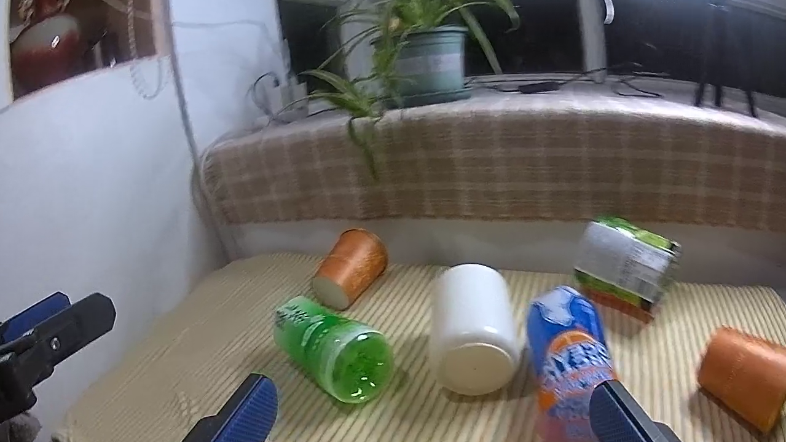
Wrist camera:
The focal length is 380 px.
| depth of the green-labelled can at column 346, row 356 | 28 cm. |
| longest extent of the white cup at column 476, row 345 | 11 cm. |
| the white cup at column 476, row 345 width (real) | 7 cm. |
